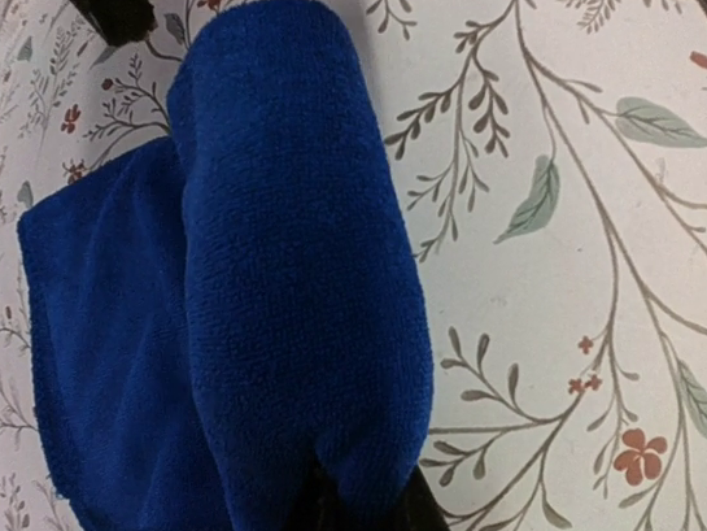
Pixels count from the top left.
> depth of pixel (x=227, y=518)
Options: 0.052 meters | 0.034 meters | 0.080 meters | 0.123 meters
0.123 meters
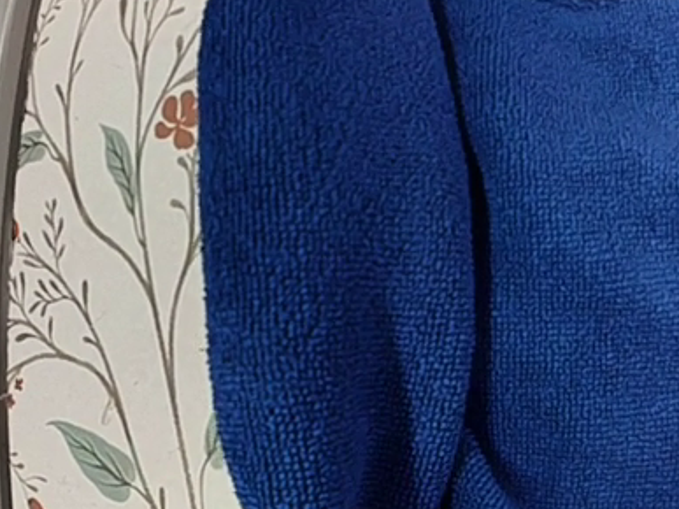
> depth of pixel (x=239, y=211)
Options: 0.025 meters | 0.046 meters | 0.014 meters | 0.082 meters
0.082 meters
